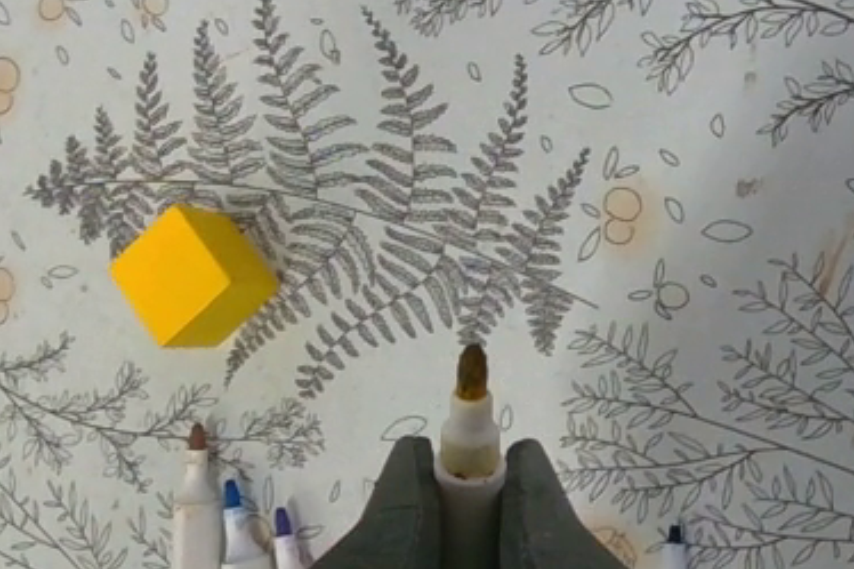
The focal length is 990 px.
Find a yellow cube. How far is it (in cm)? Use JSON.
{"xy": [188, 270], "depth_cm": 23.5}
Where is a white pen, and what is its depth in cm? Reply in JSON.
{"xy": [195, 499], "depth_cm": 25.3}
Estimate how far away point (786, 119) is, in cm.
22.1
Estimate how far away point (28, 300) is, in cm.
27.8
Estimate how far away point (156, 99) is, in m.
0.267
